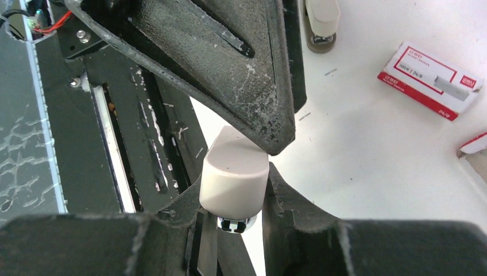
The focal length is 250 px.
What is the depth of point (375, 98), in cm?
21.9
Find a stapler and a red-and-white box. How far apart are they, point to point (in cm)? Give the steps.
Stapler: pixel (232, 175), depth ≈ 8.5 cm
Red-and-white box: pixel (428, 79), depth ≈ 19.7 cm
Offset across the image ≈ 16.3 cm
Depth offset = 19.7 - 8.5 = 11.2 cm
Straight-line distance = √(offset across the image² + depth offset²) = √(16.3² + 11.2²) = 19.8 cm
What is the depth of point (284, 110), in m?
0.083
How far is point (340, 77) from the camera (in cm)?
22.8
